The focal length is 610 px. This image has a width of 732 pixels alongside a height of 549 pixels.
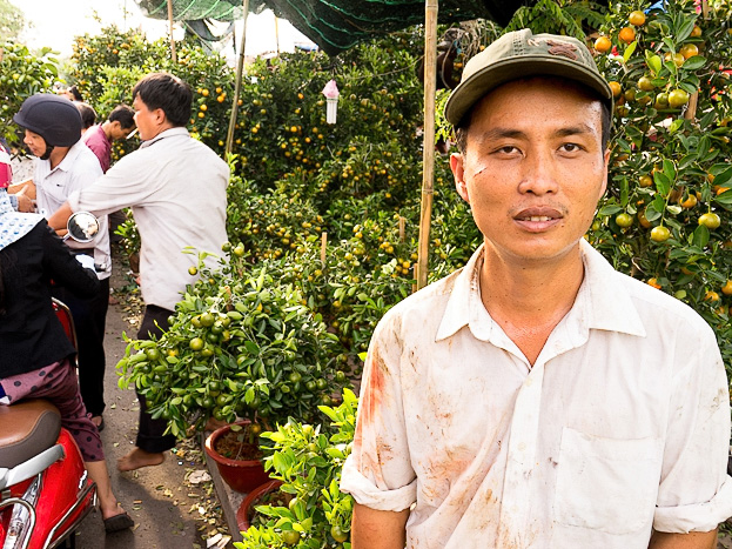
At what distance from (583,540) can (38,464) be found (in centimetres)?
228

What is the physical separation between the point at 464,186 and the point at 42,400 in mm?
2458

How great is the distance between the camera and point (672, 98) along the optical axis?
1974 millimetres

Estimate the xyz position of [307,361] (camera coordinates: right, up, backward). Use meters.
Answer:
(-0.32, -0.47, -3.30)

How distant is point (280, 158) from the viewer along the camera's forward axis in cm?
791

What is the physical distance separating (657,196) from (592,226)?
11.7 inches

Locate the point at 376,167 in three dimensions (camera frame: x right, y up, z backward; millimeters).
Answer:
(114, 1141, -6495)

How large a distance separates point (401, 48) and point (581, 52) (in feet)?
24.4

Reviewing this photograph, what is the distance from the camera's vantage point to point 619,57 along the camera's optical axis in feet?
7.20

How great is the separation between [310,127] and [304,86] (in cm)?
59

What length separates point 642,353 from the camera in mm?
1172

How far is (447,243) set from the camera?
14.1 ft

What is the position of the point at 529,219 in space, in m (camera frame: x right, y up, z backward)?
(0.31, 0.11, -1.15)

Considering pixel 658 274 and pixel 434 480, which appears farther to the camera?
pixel 658 274

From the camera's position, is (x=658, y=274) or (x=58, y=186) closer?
(x=658, y=274)

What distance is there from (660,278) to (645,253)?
4.1 inches

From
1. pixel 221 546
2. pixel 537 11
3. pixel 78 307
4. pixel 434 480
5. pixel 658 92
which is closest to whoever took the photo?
pixel 434 480

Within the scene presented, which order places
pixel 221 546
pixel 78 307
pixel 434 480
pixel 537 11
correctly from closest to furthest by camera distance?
1. pixel 434 480
2. pixel 537 11
3. pixel 221 546
4. pixel 78 307

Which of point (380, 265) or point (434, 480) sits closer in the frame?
point (434, 480)

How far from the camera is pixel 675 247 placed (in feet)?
6.71

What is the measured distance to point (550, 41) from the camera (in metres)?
1.16

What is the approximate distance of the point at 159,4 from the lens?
8.98 metres

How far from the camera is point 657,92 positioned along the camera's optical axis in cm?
209
